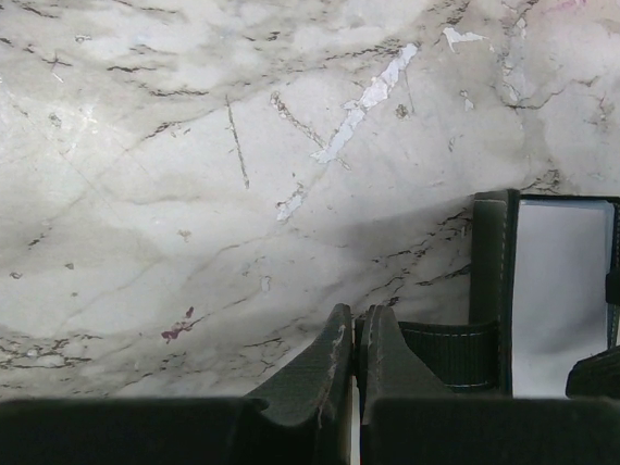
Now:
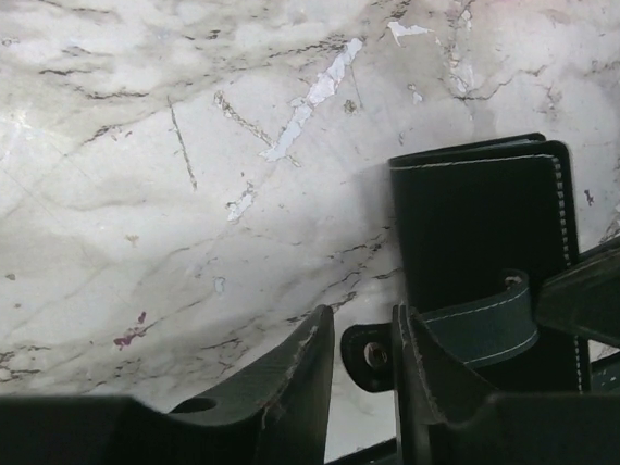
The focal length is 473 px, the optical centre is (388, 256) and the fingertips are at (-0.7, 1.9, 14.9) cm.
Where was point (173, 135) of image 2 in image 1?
[229, 133]
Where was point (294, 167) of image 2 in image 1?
[344, 170]
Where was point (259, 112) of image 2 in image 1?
[313, 114]
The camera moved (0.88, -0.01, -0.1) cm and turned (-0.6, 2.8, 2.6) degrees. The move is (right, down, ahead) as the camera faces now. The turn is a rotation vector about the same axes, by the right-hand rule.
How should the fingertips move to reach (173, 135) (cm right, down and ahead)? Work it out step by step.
In image 1: (229, 133)
Lens distortion: small
Without the rotation = (229, 133) rotated by (0.6, -2.8, -2.6) degrees = (197, 133)
Disparity in x = 197 - 173 = 24 px
Pixels from centre = 197 - 388 = -191 px
Depth = (focal length * move right - pixels from centre * move ahead) / disparity = (473 * 0.88 - (-191) * (-0.1)) / 24 = (416.24 - 19.1) / 24 = 397.14 / 24 = 16.5 cm
Right of the camera = (x - centre x) * depth / focal length = (173 - 388) * 16.5 / 473 = -7.5 cm
Down from the camera = (y - centre y) * depth / focal length = (135 - 256) * 16.5 / 473 = -4.2 cm
Offset = (right, down, depth) - fingertips = (-7.5, -4.2, 16.5) - (-0.7, 1.9, 14.9) = (-6.8, -6.1, 1.6) cm
Between the fingers? no
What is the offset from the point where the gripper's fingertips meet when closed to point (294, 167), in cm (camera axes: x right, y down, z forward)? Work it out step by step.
In image 1: (344, 170)
Lens distortion: small
Without the rotation = (344, 170) rotated by (0.6, -2.8, -2.6) degrees = (316, 167)
Disparity in x = 316 - 294 = 22 px
Pixels from centre = 316 - 388 = -72 px
Depth = (focal length * move right - pixels from centre * move ahead) / disparity = (473 * 0.88 - (-72) * (-0.1)) / 22 = (416.24 - 7.2) / 22 = 409.04 / 22 = 18.6 cm
Right of the camera = (x - centre x) * depth / focal length = (294 - 388) * 18.6 / 473 = -3.7 cm
Down from the camera = (y - centre y) * depth / focal length = (167 - 256) * 18.6 / 473 = -3.5 cm
Offset = (right, down, depth) - fingertips = (-3.7, -3.5, 18.6) - (-0.7, 1.9, 14.9) = (-3.0, -5.4, 3.7) cm
Between the fingers? no
